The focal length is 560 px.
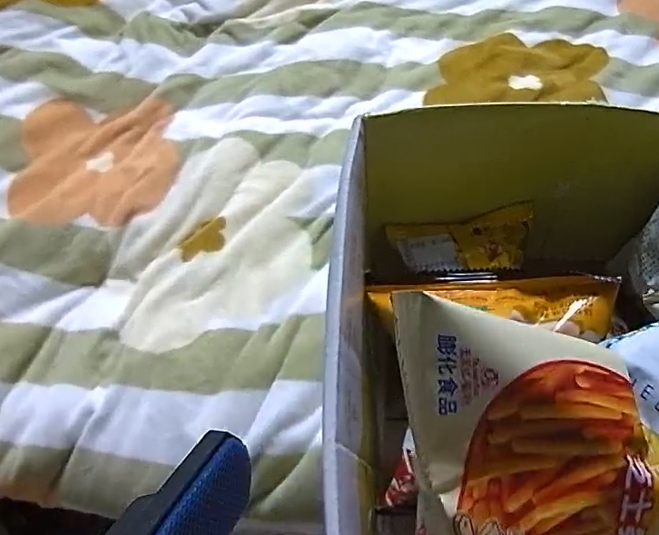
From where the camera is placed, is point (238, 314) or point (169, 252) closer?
point (238, 314)

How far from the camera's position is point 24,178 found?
652 millimetres

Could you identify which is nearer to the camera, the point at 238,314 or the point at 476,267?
the point at 476,267

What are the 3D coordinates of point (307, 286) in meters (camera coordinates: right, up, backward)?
(-0.023, -0.019, -0.569)

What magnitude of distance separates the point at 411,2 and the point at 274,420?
26.32 inches

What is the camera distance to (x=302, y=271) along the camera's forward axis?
1.906 feet

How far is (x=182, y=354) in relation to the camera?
1.793ft

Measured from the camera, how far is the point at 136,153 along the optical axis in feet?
2.327

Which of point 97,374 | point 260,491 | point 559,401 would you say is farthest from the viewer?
point 97,374

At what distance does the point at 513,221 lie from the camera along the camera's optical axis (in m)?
0.312

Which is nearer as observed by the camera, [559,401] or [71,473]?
[559,401]

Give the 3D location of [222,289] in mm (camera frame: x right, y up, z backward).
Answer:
(-114, -22, -584)

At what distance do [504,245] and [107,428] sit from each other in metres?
0.424

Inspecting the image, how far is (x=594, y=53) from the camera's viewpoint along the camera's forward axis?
71.9 cm

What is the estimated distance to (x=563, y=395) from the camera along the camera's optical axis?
0.149 m

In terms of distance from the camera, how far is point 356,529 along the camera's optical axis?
19.2 cm

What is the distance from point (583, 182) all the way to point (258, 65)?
0.598 m

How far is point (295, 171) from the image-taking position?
0.658 meters

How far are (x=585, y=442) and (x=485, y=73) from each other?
669mm

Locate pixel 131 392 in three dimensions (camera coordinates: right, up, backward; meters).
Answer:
(-0.205, -0.120, -0.530)

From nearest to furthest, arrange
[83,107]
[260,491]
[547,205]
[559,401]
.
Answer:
1. [559,401]
2. [547,205]
3. [260,491]
4. [83,107]

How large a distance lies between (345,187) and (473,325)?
4.18 inches

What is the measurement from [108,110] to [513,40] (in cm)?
60.1
